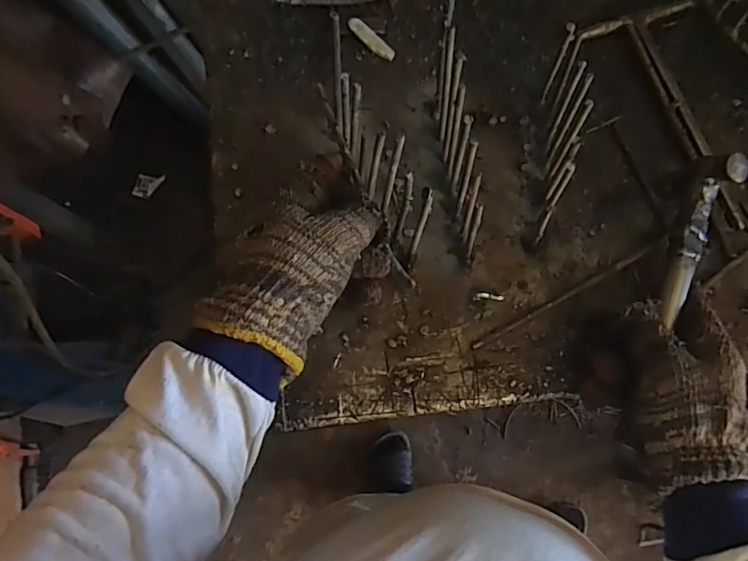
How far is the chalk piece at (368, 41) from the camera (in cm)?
47.2
